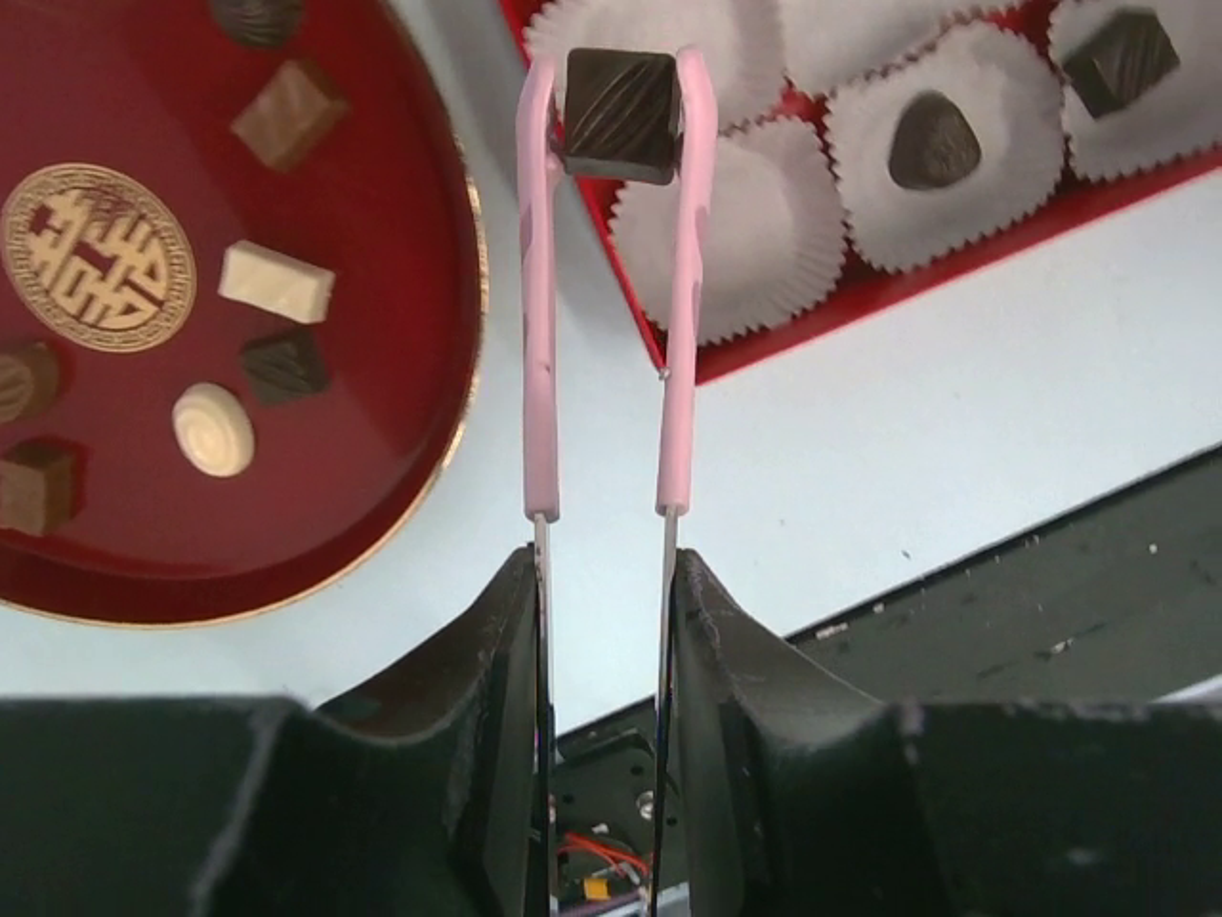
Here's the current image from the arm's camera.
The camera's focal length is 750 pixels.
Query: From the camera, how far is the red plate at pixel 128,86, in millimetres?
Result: 263 mm
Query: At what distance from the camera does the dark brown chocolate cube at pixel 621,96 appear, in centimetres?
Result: 15.5 cm
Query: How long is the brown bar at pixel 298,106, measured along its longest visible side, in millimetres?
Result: 36 mm
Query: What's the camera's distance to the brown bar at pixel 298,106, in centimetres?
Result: 25.2 cm
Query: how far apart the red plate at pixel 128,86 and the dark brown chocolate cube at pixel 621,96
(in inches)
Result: 8.4 in
